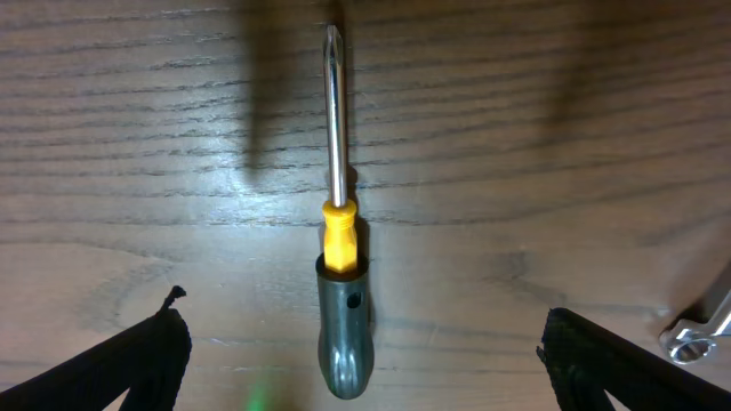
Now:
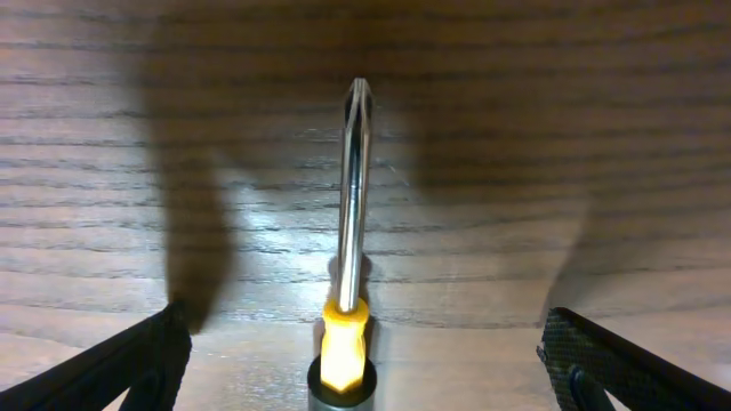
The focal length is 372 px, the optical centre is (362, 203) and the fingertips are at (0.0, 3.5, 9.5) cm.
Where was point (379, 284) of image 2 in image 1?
[365, 190]
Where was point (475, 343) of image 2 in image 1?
[445, 237]
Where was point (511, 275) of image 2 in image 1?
[466, 177]
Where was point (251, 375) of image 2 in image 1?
[274, 274]
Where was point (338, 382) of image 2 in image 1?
[337, 263]
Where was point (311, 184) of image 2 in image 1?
[306, 111]
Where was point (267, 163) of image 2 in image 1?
[273, 96]
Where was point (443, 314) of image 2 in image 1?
[417, 213]
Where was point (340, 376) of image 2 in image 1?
[339, 258]
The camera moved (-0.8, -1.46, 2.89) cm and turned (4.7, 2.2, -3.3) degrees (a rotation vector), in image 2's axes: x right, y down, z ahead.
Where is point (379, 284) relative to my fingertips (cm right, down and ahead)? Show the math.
Match in image 1: (365, 190)
Lens distortion: small
Without the rotation = (365, 190) rotated by (-4.7, -2.2, 3.3) degrees = (351, 220)
Parallax in y = 220 - 284 = -64 px
Pixels from centre = 220 - 203 = 17 px
Depth = (focal length * move down - pixels from centre * move ahead) / parallax = (372 * (-1.46) - 17 * 2.89) / (-64) = (-543.12 - 49.13) / (-64) = -592.25 / (-64) = 9.3 cm
Right of the camera = (x - centre x) * depth / focal length = (379 - 362) * 9.3 / 372 = 0.4 cm
Down from the camera = (y - centre y) * depth / focal length = (284 - 203) * 9.3 / 372 = 2.0 cm
From the fingertips = (right, down, depth) - fingertips = (0.4, 2.0, 9.3) - (0.0, 3.5, 9.5) = (0.4, -1.5, -0.2) cm
Between the fingers? maybe
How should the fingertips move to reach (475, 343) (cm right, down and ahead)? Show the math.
Match in image 1: (445, 237)
Lens distortion: small
Without the rotation = (445, 237) rotated by (-4.7, -2.2, 3.3) degrees = (428, 272)
Parallax in y = 272 - 343 = -71 px
Pixels from centre = 272 - 203 = 69 px
Depth = (focal length * move down - pixels from centre * move ahead) / parallax = (372 * (-1.46) - 69 * 2.89) / (-71) = (-543.12 - 199.41) / (-71) = -742.53 / (-71) = 10.5 cm
Right of the camera = (x - centre x) * depth / focal length = (475 - 362) * 10.5 / 372 = 3.2 cm
Down from the camera = (y - centre y) * depth / focal length = (343 - 203) * 10.5 / 372 = 4.0 cm
From the fingertips = (right, down, depth) - fingertips = (3.2, 4.0, 10.5) - (0.0, 3.5, 9.5) = (3.2, 0.5, 1.0) cm
Between the fingers? maybe
